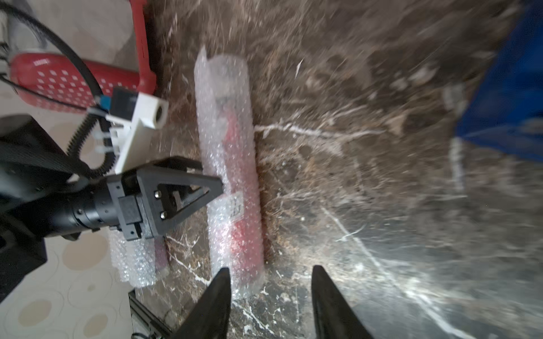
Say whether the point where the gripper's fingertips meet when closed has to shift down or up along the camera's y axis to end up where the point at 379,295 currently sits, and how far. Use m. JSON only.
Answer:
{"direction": "down", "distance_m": 0.057}

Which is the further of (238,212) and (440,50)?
(238,212)

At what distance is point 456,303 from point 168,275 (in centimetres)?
51.9

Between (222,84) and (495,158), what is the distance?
230 millimetres

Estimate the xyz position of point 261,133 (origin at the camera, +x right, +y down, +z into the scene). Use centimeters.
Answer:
(-1.1, -4.2, 24.2)

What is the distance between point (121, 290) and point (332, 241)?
81.9cm

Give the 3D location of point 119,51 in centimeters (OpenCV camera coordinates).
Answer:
(-27.8, -20.1, 34.9)

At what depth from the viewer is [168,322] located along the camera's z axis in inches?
18.81

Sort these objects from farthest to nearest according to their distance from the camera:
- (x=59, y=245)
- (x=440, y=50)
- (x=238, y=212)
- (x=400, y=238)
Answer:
1. (x=59, y=245)
2. (x=238, y=212)
3. (x=400, y=238)
4. (x=440, y=50)

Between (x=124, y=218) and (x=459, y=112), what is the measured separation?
11.46 inches

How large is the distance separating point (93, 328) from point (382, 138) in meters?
0.938

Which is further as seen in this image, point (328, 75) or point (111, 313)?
point (111, 313)

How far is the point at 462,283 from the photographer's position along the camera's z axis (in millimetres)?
138

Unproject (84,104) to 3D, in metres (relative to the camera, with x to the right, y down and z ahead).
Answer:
(-0.393, -0.127, 0.402)

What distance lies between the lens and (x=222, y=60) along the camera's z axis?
20.3cm

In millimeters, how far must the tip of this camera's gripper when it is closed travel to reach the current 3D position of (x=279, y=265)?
160

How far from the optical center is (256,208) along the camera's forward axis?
0.758 ft

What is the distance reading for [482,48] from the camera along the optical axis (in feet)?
0.402

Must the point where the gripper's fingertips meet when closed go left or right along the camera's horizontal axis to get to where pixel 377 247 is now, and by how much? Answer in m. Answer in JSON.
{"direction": "right", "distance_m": 0.095}

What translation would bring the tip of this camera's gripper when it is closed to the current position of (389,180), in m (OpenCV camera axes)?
(0.100, -0.041, 0.065)

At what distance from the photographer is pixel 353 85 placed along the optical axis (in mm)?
172

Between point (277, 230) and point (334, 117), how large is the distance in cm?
14.1

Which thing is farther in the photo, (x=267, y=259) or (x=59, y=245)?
(x=59, y=245)

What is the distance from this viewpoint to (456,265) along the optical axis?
0.139m

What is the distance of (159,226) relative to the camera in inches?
7.52

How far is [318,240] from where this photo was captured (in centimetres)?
20.5

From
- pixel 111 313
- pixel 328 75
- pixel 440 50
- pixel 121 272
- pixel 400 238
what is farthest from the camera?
pixel 111 313
